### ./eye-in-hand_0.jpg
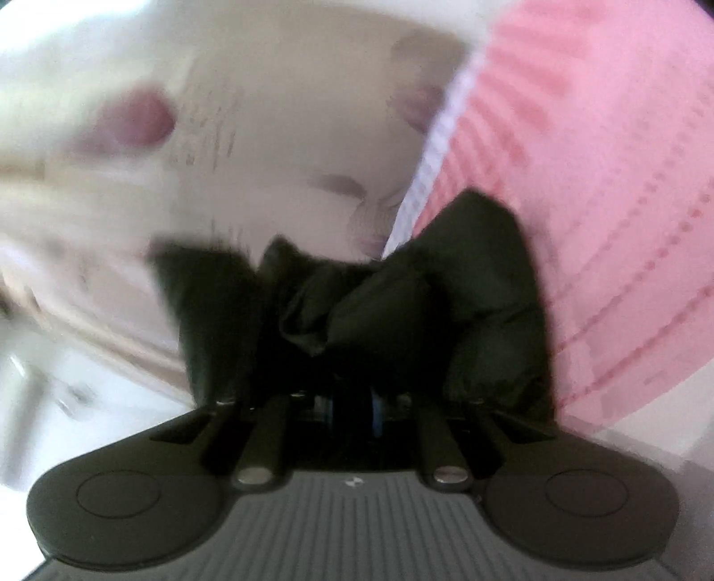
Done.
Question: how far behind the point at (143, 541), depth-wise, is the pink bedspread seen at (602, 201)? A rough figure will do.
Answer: 5 cm

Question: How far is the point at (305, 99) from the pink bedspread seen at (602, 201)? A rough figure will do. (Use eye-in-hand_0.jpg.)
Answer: 37 cm

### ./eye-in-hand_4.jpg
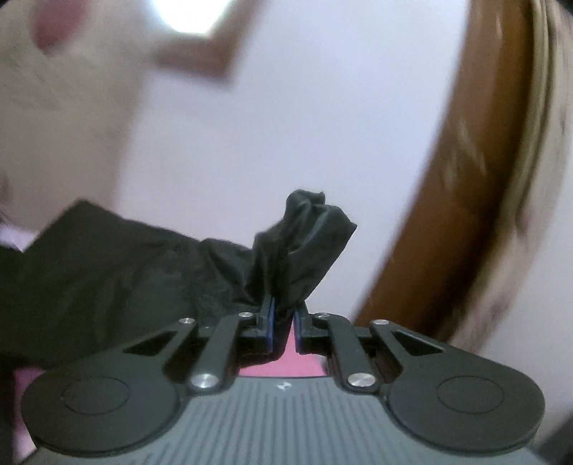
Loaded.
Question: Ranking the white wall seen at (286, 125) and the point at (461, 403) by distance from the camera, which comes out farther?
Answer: The white wall seen at (286, 125)

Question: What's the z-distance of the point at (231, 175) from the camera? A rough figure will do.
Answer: 43 cm

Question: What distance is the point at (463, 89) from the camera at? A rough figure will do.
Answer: 52 cm

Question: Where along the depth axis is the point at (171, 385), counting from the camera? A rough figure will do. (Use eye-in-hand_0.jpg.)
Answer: 122 cm

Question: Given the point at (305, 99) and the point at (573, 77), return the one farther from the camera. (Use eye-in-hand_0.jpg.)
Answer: The point at (305, 99)

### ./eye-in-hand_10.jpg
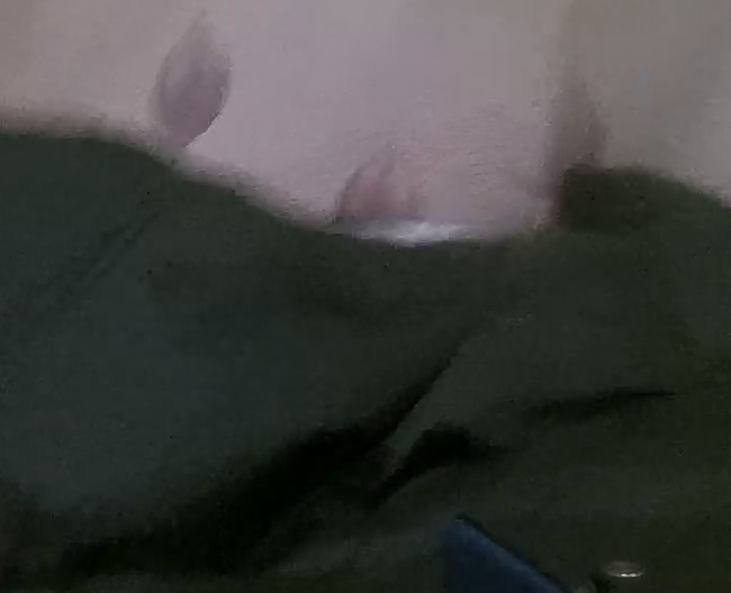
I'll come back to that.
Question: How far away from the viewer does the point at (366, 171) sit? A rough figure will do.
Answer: 57 cm

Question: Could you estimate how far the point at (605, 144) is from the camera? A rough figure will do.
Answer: 52 cm

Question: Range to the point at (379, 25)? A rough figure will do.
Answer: 53 cm

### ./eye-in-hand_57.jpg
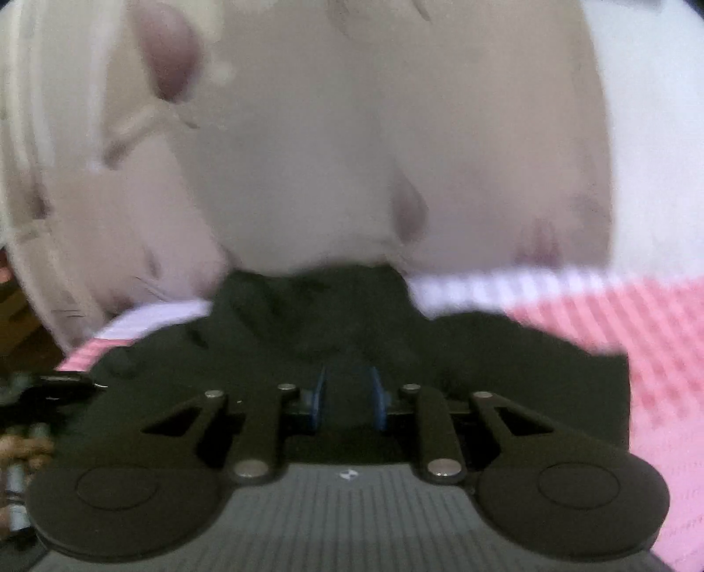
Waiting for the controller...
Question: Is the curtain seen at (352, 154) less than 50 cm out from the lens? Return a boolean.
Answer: True

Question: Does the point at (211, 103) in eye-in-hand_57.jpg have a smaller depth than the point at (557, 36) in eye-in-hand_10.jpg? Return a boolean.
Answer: True

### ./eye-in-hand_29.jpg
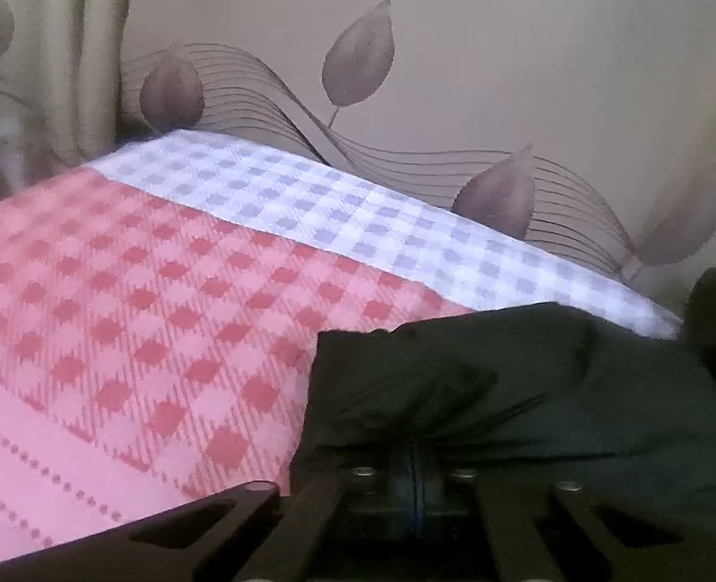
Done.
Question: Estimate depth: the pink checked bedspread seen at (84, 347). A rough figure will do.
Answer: 18 cm

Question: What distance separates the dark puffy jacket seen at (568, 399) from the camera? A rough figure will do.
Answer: 16 cm

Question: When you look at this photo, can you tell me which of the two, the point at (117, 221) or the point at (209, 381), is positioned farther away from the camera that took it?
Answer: The point at (117, 221)

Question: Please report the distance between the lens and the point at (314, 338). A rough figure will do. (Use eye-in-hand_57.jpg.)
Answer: 27 cm

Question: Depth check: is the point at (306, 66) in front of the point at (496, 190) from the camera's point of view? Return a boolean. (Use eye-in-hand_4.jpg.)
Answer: True

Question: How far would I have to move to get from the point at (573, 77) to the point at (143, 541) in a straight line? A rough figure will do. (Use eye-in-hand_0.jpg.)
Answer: 20 cm

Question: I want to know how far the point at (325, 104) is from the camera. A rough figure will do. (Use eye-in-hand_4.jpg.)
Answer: 43 cm

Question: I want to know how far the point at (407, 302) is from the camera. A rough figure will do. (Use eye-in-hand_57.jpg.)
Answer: 28 cm

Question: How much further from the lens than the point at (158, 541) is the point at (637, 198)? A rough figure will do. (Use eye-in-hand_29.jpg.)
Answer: 21 cm

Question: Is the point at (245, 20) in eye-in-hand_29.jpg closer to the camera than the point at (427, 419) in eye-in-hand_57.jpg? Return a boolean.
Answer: False

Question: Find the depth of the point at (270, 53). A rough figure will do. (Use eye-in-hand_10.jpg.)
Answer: 55 cm

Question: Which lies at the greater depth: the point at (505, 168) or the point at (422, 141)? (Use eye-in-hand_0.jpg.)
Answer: The point at (422, 141)

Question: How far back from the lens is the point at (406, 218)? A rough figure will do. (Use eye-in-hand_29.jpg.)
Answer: 32 cm

